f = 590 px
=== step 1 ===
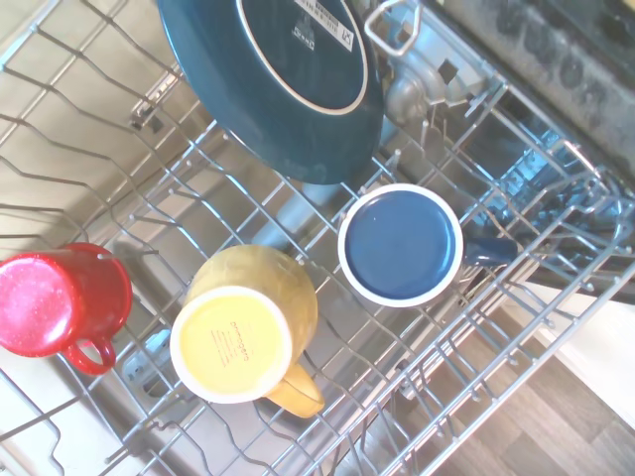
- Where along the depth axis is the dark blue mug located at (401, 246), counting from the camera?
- 409 mm
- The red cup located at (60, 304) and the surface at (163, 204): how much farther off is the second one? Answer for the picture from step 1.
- 95 mm
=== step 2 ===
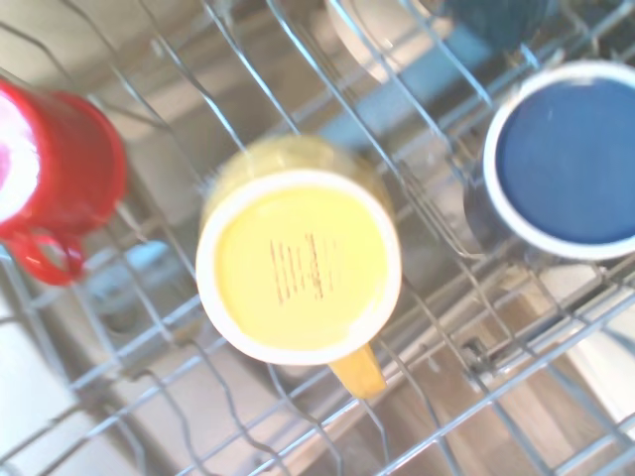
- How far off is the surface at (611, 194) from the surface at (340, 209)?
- 120 mm
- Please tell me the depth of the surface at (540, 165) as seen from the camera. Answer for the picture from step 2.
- 262 mm
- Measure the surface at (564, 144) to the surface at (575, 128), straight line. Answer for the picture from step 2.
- 9 mm
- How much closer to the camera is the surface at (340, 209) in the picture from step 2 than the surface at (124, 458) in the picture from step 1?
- 289 mm
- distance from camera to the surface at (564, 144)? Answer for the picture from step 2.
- 262 mm
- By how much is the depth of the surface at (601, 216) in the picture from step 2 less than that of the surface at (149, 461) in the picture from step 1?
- 274 mm
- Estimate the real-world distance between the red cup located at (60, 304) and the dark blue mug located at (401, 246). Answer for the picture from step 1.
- 252 mm
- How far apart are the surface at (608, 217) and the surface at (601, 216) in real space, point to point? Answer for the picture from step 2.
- 3 mm
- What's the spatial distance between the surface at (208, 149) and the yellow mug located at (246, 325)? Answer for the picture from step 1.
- 202 mm
